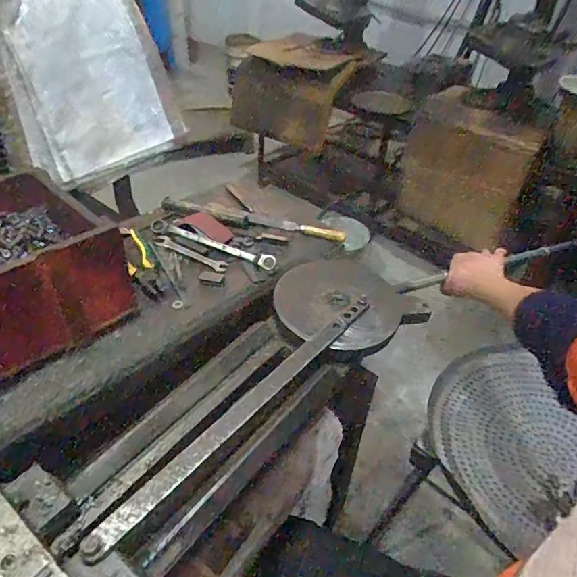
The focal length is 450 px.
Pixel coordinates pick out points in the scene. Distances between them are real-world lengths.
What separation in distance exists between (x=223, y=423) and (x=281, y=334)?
0.171 meters

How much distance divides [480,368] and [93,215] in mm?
751

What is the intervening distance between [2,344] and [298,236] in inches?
18.96

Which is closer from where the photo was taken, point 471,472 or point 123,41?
point 471,472

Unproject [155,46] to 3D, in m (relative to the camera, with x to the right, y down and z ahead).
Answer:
(-0.237, -0.429, 0.804)

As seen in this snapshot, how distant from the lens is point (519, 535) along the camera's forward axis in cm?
60.5

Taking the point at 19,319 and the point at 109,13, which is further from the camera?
the point at 109,13

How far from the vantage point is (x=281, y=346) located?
25.26 inches

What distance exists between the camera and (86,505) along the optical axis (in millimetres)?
470

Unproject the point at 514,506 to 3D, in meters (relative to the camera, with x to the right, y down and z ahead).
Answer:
(0.315, 0.304, 0.632)

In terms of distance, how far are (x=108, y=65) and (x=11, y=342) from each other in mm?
516

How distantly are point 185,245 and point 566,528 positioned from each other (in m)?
0.677

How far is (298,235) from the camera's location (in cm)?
81.9

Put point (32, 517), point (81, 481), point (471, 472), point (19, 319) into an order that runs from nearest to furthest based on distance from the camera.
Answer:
point (32, 517) → point (81, 481) → point (19, 319) → point (471, 472)

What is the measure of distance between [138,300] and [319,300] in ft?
0.907

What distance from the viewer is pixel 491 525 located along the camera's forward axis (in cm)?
61.8

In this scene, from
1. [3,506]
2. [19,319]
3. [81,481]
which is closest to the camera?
[3,506]

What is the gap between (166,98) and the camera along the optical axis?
0.872 metres

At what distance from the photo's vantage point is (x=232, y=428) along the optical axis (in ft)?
1.693

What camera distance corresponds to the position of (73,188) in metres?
0.836

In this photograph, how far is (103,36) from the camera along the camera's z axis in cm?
77.5

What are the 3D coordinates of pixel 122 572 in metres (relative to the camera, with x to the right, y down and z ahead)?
(-0.146, 0.250, 0.399)

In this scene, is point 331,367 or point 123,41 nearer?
point 331,367
